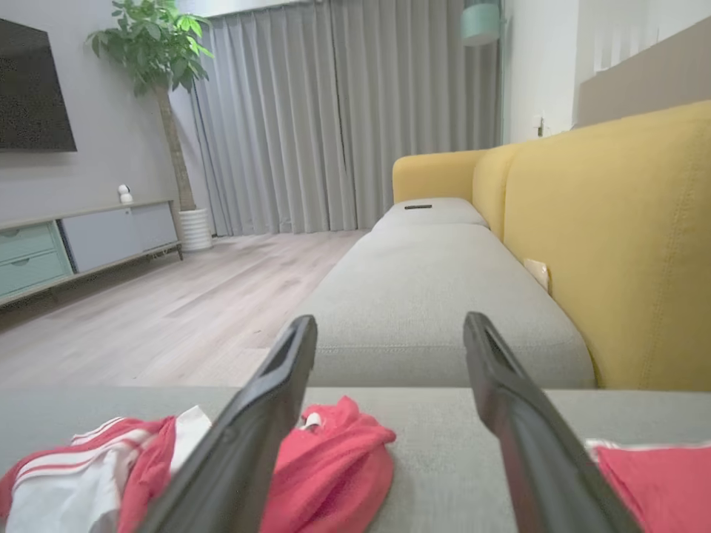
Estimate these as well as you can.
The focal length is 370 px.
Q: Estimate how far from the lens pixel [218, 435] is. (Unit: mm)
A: Approx. 68 millimeters
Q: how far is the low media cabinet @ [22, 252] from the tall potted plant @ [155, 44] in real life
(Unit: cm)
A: Approx. 187.9 centimeters
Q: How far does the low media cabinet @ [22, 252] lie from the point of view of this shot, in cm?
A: Approx. 192.4 centimeters
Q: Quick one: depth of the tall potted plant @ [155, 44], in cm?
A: Approx. 291.9 centimeters
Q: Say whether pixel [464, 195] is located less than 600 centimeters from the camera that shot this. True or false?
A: True
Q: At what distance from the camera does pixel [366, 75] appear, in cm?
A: Approx. 346.1 centimeters
